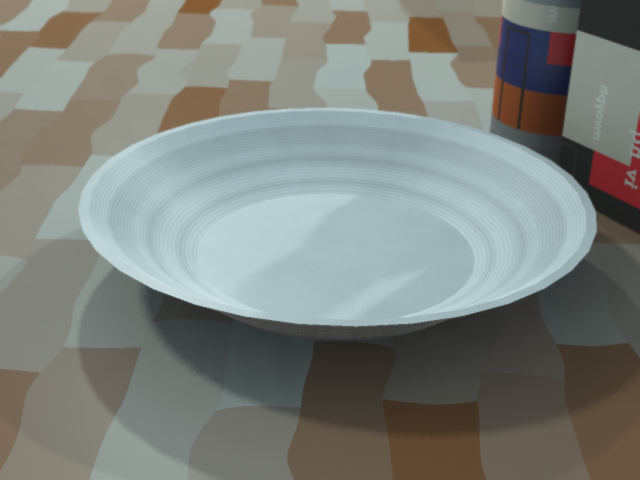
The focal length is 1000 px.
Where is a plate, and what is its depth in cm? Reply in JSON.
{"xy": [337, 219], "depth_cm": 34.1}
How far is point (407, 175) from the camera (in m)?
0.36
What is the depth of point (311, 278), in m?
0.30
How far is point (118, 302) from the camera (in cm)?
29.6
